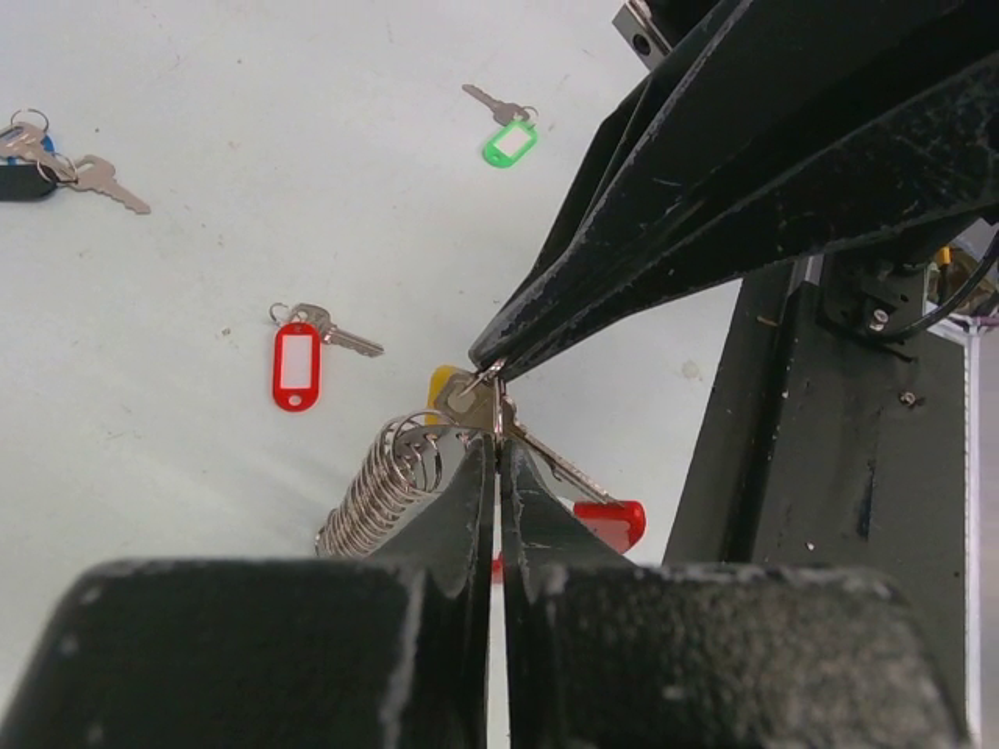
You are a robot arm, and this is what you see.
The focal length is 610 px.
At a 32mm opening, is the red tag located at (297,344) narrow enough for the gripper fingers? (yes/no)
Answer: Yes.
If someone dragged the grey coil located at (397,479) to the red tag located at (297,344), would that drag bring the object closer to the camera or farther from it?
Answer: farther
Relative to the camera, is the key located at (95,172) closer or farther than the grey coil located at (397,479)?
Answer: farther
right or left: where does the key located at (95,172) have to go to get to the grey coil located at (397,479)?
Answer: right
From the viewpoint of the camera, is the key located at (95,172) to the right or left of the red tag located at (297,344)?
Answer: left
